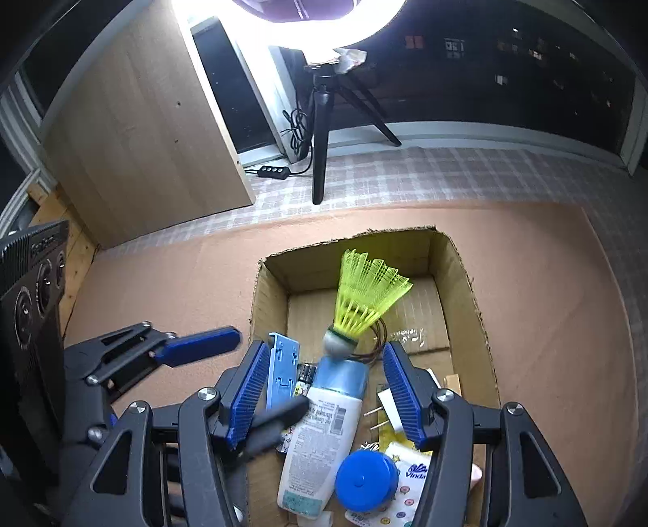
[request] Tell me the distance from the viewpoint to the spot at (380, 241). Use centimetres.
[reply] The depth is 21.0cm.
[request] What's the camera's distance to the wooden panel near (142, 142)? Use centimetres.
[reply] It's roughly 28.9cm from the lens.
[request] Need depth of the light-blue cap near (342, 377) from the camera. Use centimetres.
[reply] Depth: 18.4cm.
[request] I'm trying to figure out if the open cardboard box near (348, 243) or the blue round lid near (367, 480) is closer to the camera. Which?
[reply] The blue round lid is closer to the camera.
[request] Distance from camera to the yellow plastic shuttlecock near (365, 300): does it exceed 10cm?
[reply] yes
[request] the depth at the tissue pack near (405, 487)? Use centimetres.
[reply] 12.4cm or so.
